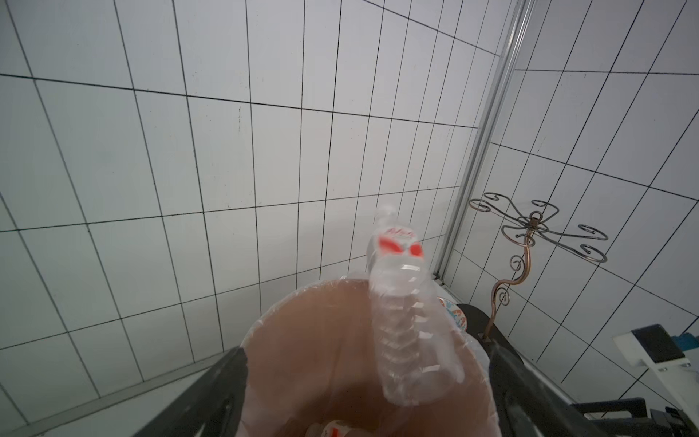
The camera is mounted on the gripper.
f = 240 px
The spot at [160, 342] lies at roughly 17.4 in from the camera.
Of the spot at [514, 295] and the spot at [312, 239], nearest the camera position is the spot at [312, 239].
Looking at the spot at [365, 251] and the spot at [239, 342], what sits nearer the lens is the spot at [239, 342].
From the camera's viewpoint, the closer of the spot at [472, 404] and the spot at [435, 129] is the spot at [472, 404].
